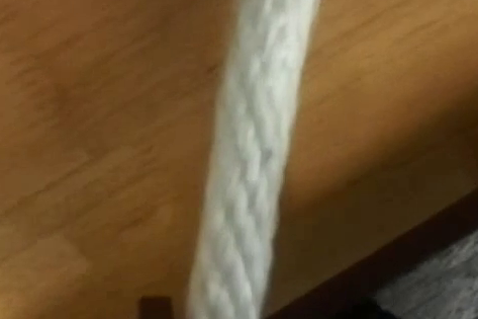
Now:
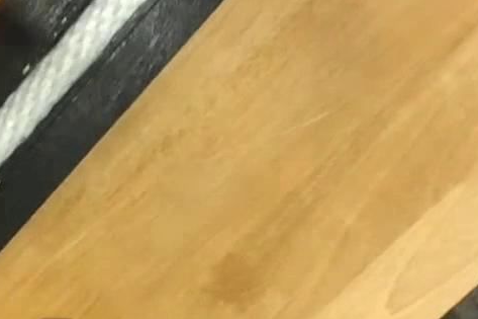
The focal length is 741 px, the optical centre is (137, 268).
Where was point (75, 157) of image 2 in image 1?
out of view
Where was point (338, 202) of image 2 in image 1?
out of view
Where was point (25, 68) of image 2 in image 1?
out of view
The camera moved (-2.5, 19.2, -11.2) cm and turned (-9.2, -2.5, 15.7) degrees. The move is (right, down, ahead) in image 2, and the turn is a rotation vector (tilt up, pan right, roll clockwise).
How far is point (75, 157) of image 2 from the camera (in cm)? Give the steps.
Same point in image 1: out of view, so can't triangulate
Depth ≈ 32.2 cm
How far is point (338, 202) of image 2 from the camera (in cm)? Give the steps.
Same point in image 1: out of view, so can't triangulate
Depth ≈ 42.3 cm
